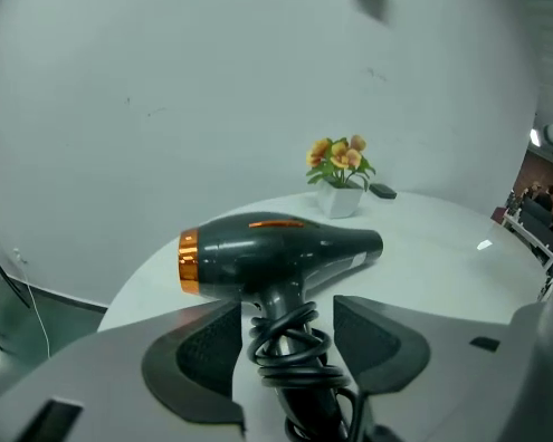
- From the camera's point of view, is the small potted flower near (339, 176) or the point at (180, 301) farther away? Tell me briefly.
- The small potted flower near (339, 176), by depth.
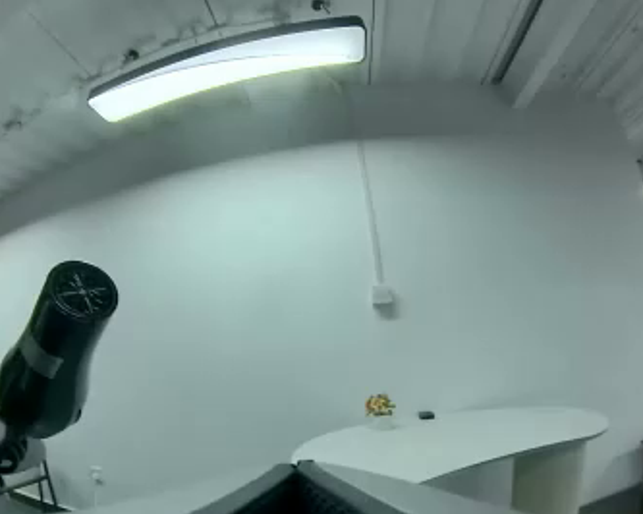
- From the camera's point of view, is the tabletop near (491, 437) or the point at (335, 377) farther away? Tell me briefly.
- The point at (335, 377), by depth.
